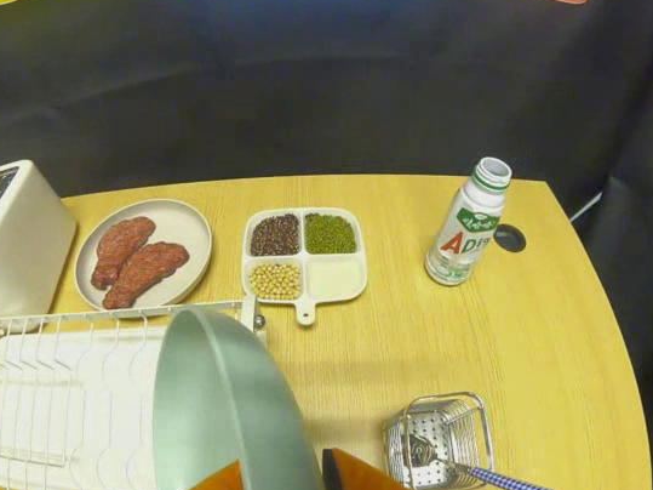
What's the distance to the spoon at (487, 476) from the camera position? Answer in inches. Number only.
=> 9.7
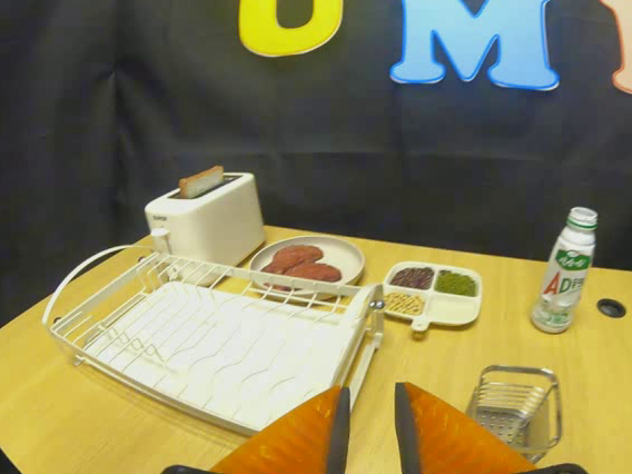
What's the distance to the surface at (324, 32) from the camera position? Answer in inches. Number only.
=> 26.9
